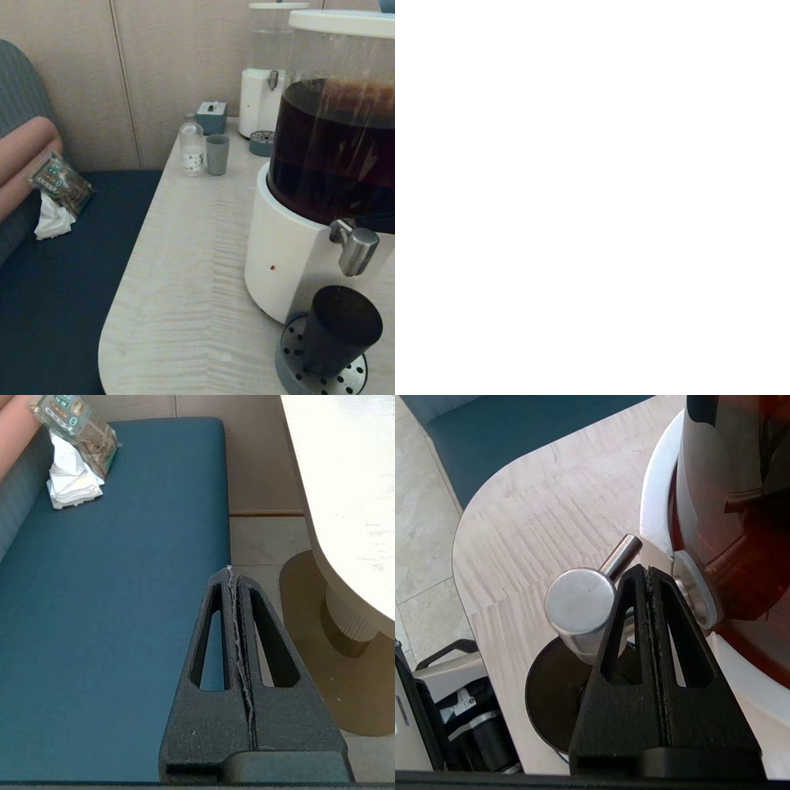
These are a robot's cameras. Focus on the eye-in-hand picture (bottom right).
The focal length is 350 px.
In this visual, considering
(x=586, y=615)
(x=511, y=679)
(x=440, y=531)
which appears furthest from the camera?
(x=440, y=531)

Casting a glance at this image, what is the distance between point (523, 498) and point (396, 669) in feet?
0.94

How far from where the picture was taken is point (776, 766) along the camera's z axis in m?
0.31

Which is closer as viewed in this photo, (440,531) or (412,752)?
(412,752)

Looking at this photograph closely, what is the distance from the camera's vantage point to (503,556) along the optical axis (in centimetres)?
43.4

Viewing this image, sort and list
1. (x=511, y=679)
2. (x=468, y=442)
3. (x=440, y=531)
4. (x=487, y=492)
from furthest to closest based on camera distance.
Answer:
1. (x=440, y=531)
2. (x=468, y=442)
3. (x=487, y=492)
4. (x=511, y=679)

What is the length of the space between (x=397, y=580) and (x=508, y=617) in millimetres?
1238

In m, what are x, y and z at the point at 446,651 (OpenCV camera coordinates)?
(-0.420, 0.169, 1.030)

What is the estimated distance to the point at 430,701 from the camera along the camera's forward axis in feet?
1.86

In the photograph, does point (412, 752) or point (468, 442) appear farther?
point (468, 442)

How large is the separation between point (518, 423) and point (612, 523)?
66.2cm

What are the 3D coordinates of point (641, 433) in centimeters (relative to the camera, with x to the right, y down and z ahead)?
(6.5, -21.2, 46.4)

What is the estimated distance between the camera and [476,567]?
43.6 centimetres

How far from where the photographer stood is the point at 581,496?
0.45 meters

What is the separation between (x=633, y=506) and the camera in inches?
16.71

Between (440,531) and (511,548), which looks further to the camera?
(440,531)

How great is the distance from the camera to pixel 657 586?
0.368 feet

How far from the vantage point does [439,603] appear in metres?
1.36

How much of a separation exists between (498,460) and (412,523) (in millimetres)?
823

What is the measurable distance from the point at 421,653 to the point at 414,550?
445 mm

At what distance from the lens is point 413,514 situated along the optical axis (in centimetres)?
154.6

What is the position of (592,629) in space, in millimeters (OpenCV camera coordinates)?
(0, 12, 114)

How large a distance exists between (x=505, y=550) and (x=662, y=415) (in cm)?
27.7
